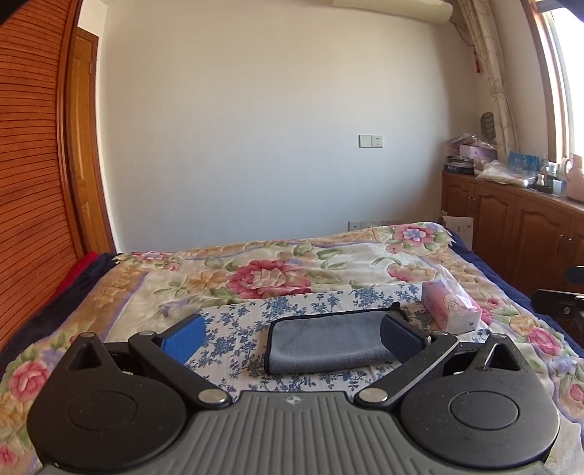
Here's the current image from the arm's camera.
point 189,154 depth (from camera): 1.61 m.
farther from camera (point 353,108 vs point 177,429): Point 353,108.
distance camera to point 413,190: 1.80 m.
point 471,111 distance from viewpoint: 1.58 m.
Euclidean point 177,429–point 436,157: 2.11 m.
